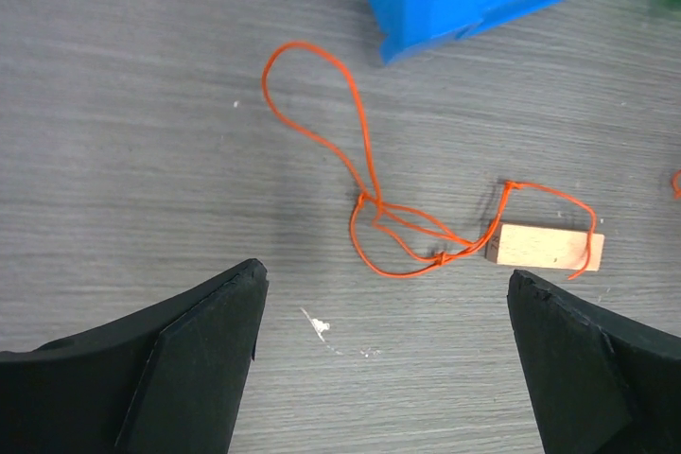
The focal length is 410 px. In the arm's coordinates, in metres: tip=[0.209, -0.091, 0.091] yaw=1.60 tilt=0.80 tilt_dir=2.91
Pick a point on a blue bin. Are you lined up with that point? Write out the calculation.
Blue bin: pixel (420, 24)
Spot straight below the gripper: (348, 245)
Gap right in the image ≈ 0.021 m
Gap up in the image ≈ 0.100 m
Image right, in the arm's axes = (cos(yaw), sin(yaw)) = (cos(1.60), sin(1.60)) = (-0.029, 1.000)
Image up, in the arm's axes = (-sin(yaw), cos(yaw)) = (-1.000, -0.029)
Move = gap right × image right + gap up × image up = 0.021 × (-0.029, 1.000) + 0.100 × (-1.000, -0.029) = (-0.101, 0.018) m
Target = tip + move = (0.209, -0.091) + (-0.101, 0.018) = (0.108, -0.073) m
Length of the move = √((-0.101)² + 0.018²) = 0.103 m
Lined up (within 0.02 m)? 0.103 ≥ 0.02, so no
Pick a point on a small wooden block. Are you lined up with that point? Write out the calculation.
Small wooden block: pixel (526, 246)
Spot straight below the gripper: (348, 245)
Gap right in the image ≈ 0.106 m
Gap up in the image ≈ -0.002 m
Image right, in the arm's axes = (cos(yaw), sin(yaw)) = (cos(1.60), sin(1.60)) = (-0.029, 1.000)
Image up, in the arm's axes = (-sin(yaw), cos(yaw)) = (-1.000, -0.029)
Move = gap right × image right + gap up × image up = 0.106 × (-0.029, 1.000) + (-0.002) × (-1.000, -0.029) = (-0.001, 0.106) m
Target = tip + move = (0.209, -0.091) + (-0.001, 0.106) = (0.208, 0.015) m
Length of the move = √((-0.001)² + 0.106²) = 0.106 m
Lined up (within 0.02 m)? 0.106 ≥ 0.02, so no
